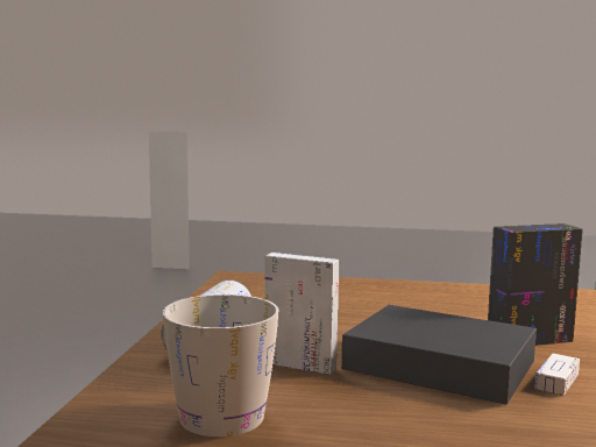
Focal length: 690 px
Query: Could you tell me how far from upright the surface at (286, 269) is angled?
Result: 0 deg.
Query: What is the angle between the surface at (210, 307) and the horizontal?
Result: 86 deg.
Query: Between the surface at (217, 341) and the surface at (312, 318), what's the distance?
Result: 6 inches.
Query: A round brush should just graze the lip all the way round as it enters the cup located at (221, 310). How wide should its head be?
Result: 3 inches.
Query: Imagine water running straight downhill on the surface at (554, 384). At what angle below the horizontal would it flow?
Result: 90 deg.
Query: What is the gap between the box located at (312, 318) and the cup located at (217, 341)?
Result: 3 inches.
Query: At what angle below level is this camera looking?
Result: 10 deg.
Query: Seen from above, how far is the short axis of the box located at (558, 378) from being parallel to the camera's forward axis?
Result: 57 deg.
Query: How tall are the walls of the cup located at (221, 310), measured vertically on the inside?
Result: 3 inches.
